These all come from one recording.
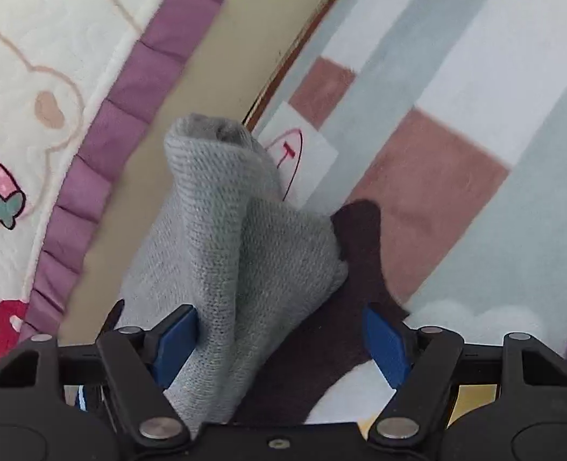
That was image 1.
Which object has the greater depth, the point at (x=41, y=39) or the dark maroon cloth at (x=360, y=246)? the point at (x=41, y=39)
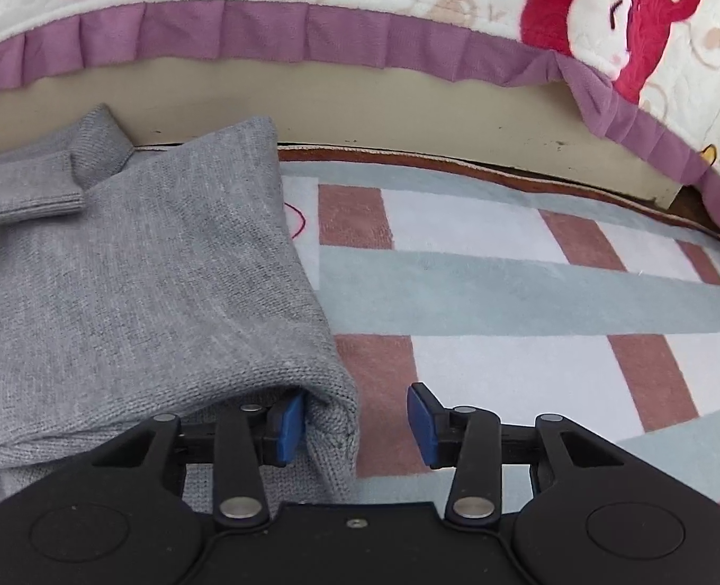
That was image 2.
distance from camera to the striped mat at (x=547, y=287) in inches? 9.1in
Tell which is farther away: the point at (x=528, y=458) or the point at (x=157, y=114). the point at (x=157, y=114)
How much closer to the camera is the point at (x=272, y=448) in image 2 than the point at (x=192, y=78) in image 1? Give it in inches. 8.8in
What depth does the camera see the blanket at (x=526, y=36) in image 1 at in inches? 5.3in
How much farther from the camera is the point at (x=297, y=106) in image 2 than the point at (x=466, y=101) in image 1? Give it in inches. 4.3in
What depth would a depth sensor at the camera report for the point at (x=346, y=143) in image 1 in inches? 8.5in
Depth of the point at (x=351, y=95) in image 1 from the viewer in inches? 9.0in
